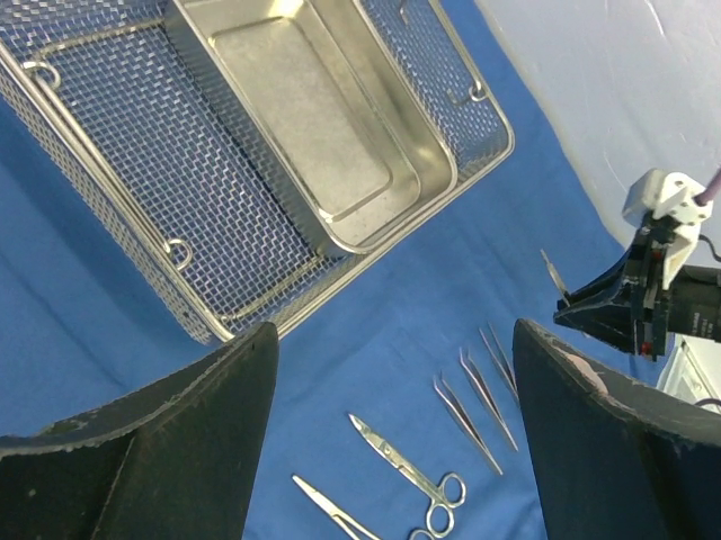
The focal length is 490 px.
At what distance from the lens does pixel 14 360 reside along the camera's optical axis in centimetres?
27.8

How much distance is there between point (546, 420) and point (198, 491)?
76 millimetres

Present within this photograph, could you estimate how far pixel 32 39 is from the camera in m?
0.318

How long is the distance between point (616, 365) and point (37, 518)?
63.5 centimetres

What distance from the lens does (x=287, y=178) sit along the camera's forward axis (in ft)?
1.140

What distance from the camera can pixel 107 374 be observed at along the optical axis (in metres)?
0.300

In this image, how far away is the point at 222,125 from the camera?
0.375m

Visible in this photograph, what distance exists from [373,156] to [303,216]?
11.5 cm

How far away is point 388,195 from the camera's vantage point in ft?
1.456

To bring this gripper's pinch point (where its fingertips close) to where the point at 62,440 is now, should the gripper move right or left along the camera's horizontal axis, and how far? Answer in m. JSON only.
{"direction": "left", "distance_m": 0.050}

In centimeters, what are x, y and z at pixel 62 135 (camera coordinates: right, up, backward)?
(-15.0, 6.8, -25.8)

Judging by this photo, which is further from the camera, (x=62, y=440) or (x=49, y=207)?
(x=49, y=207)

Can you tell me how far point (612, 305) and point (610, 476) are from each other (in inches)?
14.14

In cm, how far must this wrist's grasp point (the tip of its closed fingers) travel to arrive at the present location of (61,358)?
23.0

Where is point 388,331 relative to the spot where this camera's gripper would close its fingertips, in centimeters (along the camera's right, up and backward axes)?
(1.4, -3.3, -26.3)

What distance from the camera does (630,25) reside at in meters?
0.526

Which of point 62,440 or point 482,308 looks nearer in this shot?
point 62,440

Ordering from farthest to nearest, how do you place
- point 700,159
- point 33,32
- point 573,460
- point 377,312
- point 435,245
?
point 700,159 > point 435,245 > point 377,312 > point 33,32 > point 573,460

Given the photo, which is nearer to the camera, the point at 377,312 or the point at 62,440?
the point at 62,440

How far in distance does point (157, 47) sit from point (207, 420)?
1.134 ft

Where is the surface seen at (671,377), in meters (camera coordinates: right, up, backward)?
(0.438, -0.151, -0.647)

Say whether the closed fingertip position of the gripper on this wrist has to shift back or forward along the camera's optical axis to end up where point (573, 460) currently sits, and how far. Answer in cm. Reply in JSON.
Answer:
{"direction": "back", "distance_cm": 5.6}

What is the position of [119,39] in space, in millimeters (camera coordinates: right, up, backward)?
(-165, 159, -349)

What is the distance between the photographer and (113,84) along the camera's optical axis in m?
0.339

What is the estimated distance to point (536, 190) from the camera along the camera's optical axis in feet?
1.891

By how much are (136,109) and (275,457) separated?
25.6cm

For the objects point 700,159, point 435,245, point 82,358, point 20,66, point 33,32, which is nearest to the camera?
point 20,66
